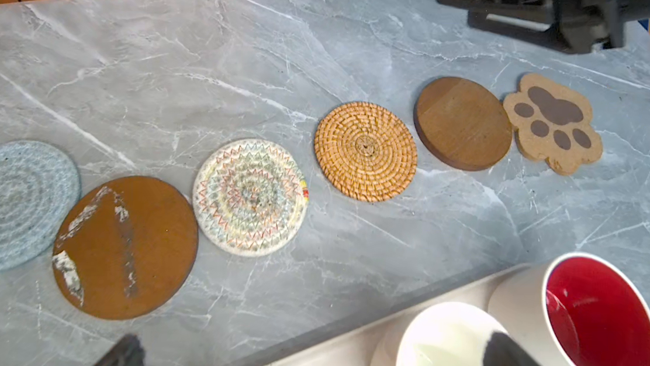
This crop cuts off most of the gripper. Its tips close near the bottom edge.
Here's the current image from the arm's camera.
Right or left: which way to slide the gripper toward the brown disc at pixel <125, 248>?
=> Left.
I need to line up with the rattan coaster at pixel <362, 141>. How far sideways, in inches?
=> Right 2.1 inches.
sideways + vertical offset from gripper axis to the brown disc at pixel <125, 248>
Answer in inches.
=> Left 6.0 inches, down 5.3 inches.
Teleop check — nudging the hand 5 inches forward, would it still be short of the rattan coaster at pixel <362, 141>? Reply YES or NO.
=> YES.
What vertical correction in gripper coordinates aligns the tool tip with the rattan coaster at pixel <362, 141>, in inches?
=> Down 4.1 inches.
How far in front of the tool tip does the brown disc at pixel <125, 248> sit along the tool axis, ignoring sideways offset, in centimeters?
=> 18.7 centimeters.
